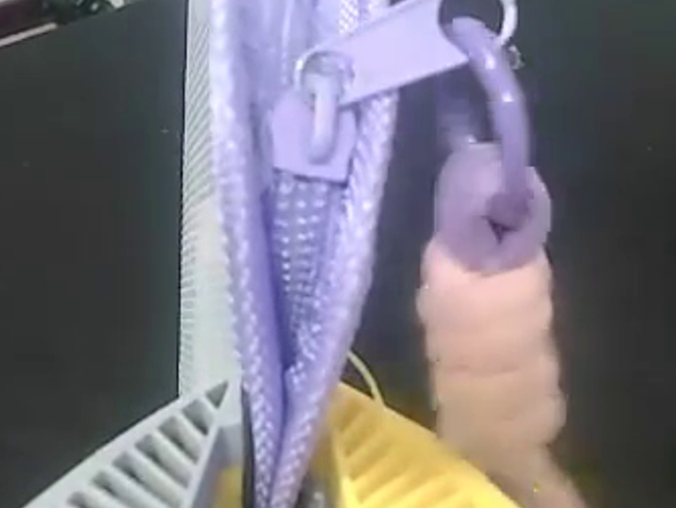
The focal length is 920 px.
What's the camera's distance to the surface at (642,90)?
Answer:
Roughly 0.453 meters.
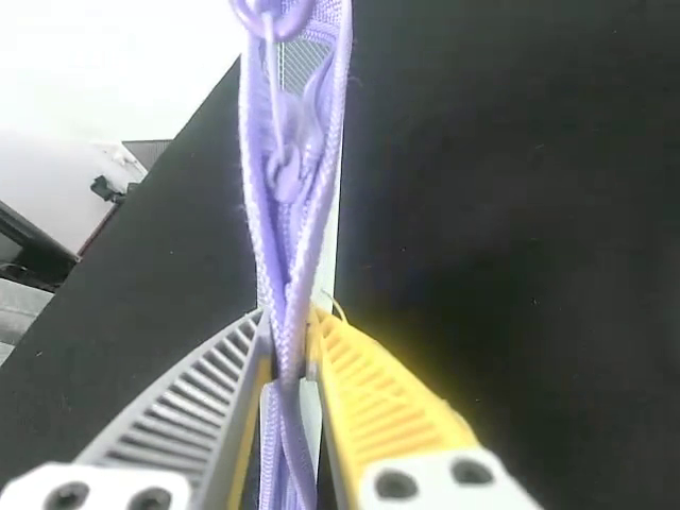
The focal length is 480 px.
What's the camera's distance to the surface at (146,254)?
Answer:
Roughly 0.431 meters.
